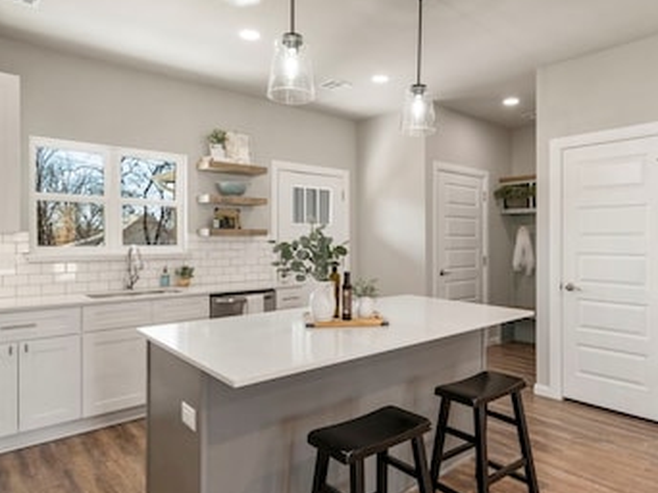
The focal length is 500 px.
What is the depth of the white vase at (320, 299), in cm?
257.6
